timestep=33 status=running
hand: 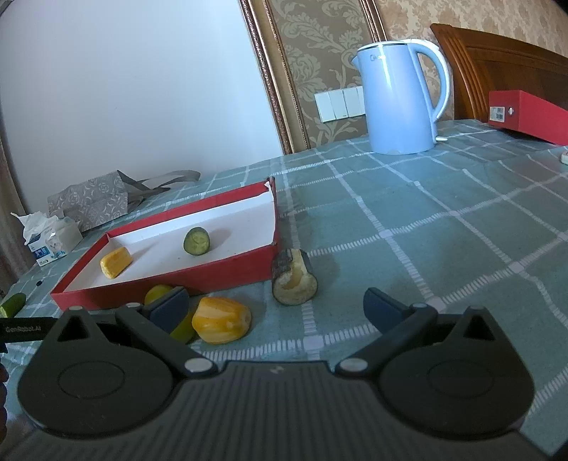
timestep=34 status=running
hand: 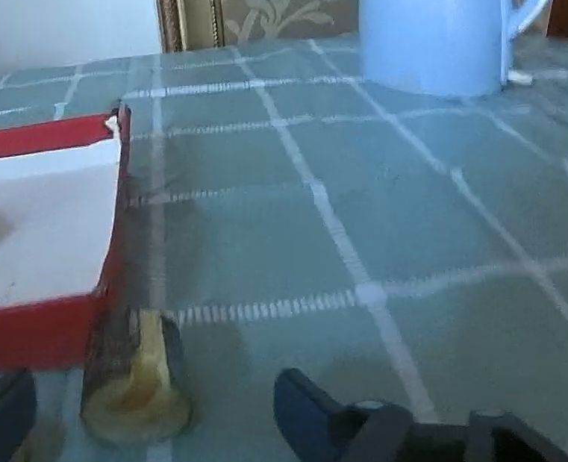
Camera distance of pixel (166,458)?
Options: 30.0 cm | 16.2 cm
16.2 cm
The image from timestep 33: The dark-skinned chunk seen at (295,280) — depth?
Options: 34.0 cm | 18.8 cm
18.8 cm
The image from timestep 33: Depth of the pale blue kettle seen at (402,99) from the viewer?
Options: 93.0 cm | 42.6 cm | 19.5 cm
42.6 cm
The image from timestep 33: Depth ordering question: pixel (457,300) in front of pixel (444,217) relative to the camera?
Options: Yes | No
Yes
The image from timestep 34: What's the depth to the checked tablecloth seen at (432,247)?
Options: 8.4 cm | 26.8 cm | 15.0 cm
26.8 cm
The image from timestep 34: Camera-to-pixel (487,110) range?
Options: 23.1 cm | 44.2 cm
44.2 cm
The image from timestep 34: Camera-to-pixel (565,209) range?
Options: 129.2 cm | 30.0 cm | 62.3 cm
30.0 cm
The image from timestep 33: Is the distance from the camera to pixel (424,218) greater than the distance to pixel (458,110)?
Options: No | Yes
No
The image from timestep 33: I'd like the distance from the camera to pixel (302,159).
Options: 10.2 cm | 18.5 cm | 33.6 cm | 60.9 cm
60.9 cm
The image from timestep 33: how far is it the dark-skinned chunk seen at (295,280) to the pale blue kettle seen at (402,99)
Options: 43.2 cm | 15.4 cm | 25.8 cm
43.2 cm
